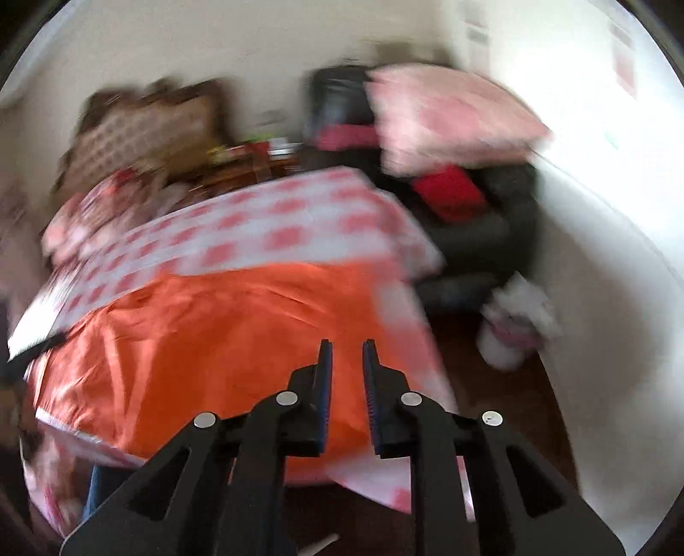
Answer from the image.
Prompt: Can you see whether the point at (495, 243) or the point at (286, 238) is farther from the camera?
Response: the point at (495, 243)

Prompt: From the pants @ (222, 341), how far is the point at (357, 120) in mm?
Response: 1098 mm

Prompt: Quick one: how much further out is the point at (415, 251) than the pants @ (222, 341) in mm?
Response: 454 mm

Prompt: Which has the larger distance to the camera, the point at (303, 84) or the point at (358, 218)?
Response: the point at (303, 84)

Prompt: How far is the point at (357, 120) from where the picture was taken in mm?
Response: 1000 mm

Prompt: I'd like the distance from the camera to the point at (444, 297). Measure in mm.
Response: 882 mm

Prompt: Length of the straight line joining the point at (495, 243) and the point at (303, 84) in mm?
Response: 1296 mm

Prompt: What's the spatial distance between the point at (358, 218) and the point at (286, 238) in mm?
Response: 111 mm

